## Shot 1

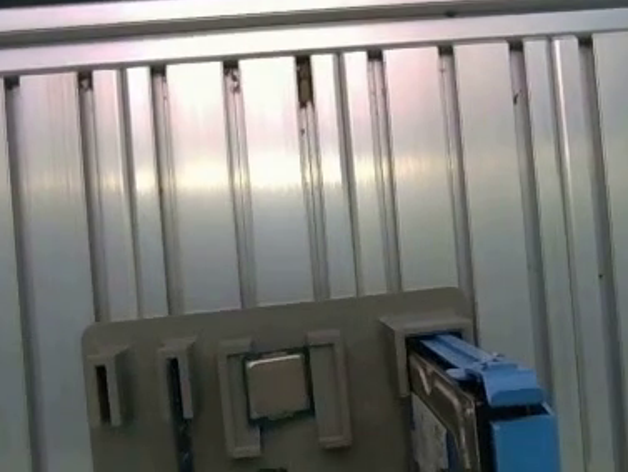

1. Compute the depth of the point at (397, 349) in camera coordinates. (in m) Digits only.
0.316
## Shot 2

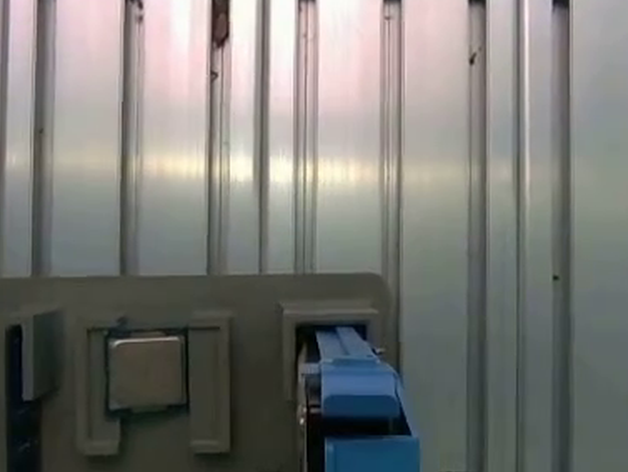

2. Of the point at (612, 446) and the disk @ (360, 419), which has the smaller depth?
disk @ (360, 419)
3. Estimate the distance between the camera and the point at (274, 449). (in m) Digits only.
0.291
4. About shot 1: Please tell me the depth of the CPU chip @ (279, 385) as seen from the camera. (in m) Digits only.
0.343
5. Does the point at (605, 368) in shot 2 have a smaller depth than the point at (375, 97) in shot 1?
yes
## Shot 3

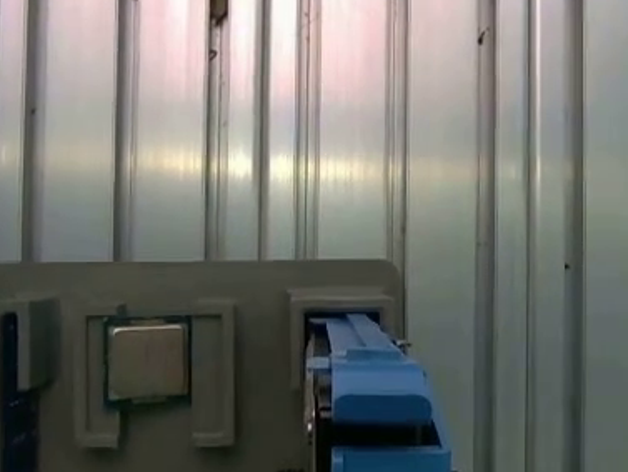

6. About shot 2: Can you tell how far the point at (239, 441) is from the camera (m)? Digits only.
0.291
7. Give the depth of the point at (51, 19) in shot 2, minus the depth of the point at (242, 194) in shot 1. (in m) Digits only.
-0.060
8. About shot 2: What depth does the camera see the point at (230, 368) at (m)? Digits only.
0.291
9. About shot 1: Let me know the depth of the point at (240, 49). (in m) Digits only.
0.365
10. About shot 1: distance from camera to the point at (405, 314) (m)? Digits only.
0.354
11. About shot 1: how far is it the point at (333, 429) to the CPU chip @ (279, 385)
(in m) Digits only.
0.037
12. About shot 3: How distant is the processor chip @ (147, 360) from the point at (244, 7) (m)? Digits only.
0.159
